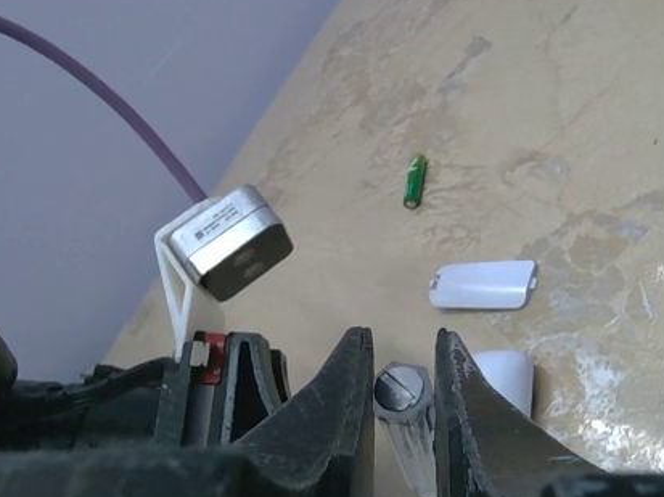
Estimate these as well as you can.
What depth would a depth sensor at the camera report for point [188, 246]?
approx. 254 millimetres
What's the distance from my viewpoint to point [494, 161]?
approx. 379 millimetres
How far is point [391, 314] from point [494, 161]?
approx. 112 millimetres
Quick one: point [259, 406] nearer the lens than point [410, 201]? (yes/no)
yes
does point [391, 314] sit further than 200 millimetres away from the lens
(yes/no)
yes
How far is point [66, 375] from me, looking through this camera?
approx. 723 millimetres
